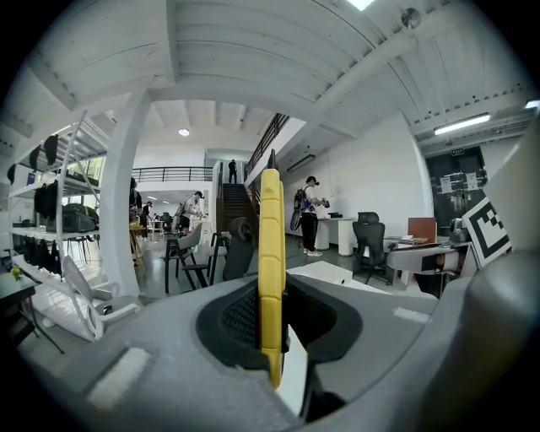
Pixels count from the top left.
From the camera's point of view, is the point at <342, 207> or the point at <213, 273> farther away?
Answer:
point at <342, 207>
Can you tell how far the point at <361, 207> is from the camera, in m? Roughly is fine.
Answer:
2.2
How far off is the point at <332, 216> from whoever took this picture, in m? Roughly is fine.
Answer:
2.7
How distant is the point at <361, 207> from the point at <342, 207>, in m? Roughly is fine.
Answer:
0.5
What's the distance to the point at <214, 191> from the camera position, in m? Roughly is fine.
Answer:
2.8
